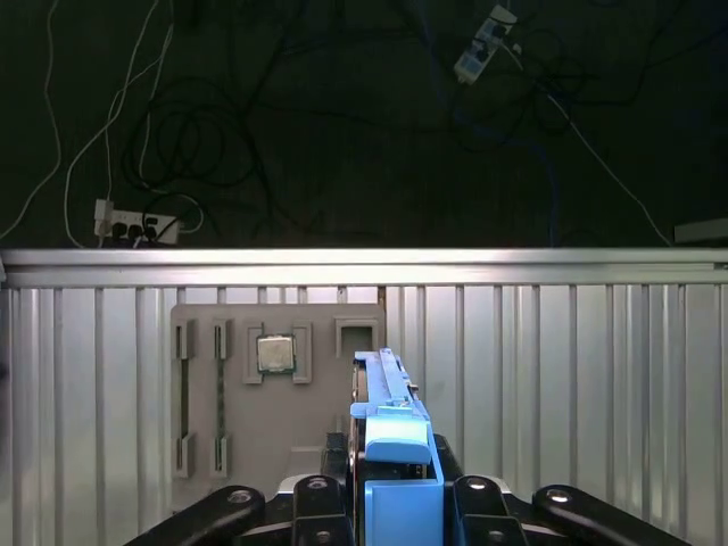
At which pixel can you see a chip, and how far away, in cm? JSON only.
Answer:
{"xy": [274, 356], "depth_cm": 42.6}

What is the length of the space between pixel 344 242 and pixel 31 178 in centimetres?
89.2

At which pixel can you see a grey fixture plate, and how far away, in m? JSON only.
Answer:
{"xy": [256, 377], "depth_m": 0.427}

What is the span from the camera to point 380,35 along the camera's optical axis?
1.274 metres

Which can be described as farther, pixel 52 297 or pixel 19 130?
pixel 19 130

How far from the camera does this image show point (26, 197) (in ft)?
4.072

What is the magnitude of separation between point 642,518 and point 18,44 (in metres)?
1.732

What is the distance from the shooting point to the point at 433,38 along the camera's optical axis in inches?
50.45

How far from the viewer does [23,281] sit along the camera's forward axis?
17.00 inches

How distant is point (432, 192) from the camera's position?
129.6 centimetres

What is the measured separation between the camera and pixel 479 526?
0.307 ft

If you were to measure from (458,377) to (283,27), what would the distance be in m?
1.188

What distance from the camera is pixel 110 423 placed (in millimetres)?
436

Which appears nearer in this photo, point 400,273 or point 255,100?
point 400,273

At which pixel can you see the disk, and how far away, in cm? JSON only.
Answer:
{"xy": [389, 427], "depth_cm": 12.8}

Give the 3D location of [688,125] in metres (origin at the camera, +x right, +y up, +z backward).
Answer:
(0.974, 0.460, -1.335)

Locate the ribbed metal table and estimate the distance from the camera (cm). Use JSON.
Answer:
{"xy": [569, 377], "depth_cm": 46.2}

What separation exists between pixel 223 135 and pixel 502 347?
42.45 inches

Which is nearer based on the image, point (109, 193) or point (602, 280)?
point (602, 280)

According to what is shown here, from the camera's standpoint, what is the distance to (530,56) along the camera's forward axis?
1.300m

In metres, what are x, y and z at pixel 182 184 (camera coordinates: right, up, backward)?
(-0.511, 0.265, -1.260)
